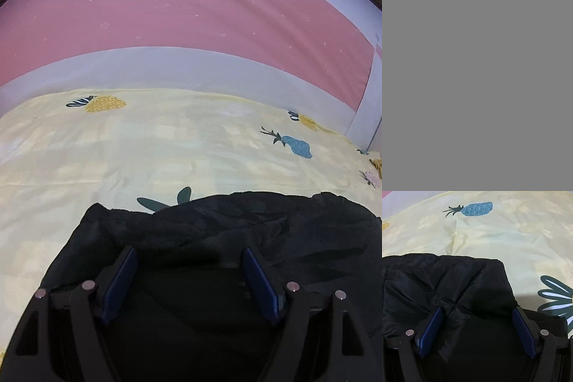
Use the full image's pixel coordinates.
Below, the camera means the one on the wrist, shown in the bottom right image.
Q1. depth from camera for the sheet near <535, 242>
(in meters) Return JSON.
A1. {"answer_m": 0.197}

Q2. Is the spot at pixel <418, 315> or the spot at pixel <543, 238> the nearer one? Return JSON.
A2. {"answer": "spot at pixel <418, 315>"}

Q3. What distance is the spot at pixel <537, 315> from the camera at? (in meters) Return JSON.
A3. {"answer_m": 0.120}

Q4. At what distance from the camera does the spot at pixel <448, 231> appear? (in meters) Return JSON.
A4. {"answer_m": 0.269}

Q5. distance from camera to the spot at pixel <514, 288>? (in meters) Return JSON.
A5. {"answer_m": 0.160}

Q6. Distance, the spot at pixel <489, 331> to the spot at pixel <543, 238>? (in meters) Return JSON.
A6. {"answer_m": 0.211}

